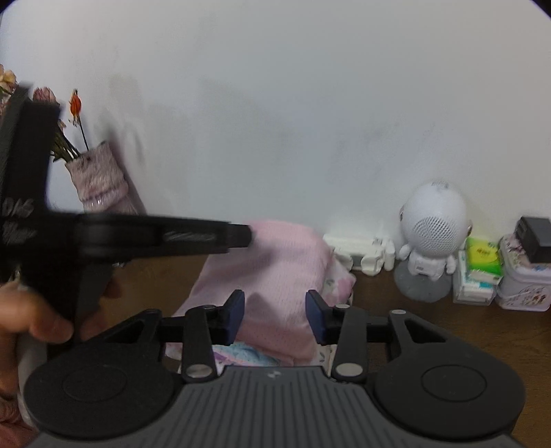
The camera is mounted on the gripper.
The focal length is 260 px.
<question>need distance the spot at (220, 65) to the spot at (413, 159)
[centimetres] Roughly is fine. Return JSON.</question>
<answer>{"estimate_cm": 28}</answer>
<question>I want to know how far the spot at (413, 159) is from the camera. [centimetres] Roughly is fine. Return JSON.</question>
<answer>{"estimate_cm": 26}</answer>
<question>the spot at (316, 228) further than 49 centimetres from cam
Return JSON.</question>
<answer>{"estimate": false}</answer>
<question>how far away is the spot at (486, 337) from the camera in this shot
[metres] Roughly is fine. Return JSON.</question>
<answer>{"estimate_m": 0.20}</answer>
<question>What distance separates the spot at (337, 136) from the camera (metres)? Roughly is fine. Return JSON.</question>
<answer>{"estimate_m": 0.29}</answer>
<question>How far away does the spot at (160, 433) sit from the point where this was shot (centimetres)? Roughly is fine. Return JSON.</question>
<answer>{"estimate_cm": 3}</answer>
